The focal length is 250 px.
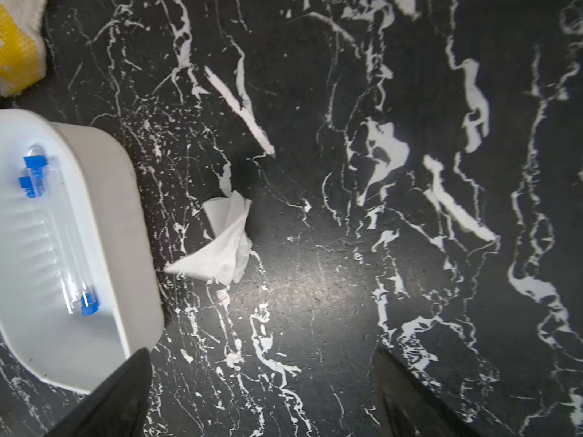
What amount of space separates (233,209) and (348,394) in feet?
0.672

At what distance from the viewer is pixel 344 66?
0.565ft

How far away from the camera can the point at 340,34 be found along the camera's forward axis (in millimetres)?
168

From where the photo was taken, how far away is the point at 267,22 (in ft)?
0.559

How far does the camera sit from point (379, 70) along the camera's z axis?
171 mm

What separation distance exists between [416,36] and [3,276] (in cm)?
39.6

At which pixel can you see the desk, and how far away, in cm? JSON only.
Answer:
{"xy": [339, 284], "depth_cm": 21.6}

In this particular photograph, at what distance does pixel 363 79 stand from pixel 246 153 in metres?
0.096

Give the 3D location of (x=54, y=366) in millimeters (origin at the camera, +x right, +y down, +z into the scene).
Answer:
(-249, 146, 226)

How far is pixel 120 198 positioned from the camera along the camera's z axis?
0.625ft

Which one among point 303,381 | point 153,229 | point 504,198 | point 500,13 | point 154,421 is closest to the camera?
point 500,13

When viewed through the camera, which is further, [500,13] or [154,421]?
[154,421]

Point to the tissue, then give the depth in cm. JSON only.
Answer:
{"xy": [225, 241], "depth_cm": 21.9}

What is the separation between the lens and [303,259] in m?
0.212

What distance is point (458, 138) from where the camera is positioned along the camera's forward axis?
0.580 ft

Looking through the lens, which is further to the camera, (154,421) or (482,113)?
(154,421)

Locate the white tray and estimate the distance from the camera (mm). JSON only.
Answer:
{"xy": [120, 197], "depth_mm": 189}

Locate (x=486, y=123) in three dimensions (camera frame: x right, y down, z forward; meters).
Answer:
(0.123, -0.056, 0.173)

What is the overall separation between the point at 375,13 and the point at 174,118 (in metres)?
0.160

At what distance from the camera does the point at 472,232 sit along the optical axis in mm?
192
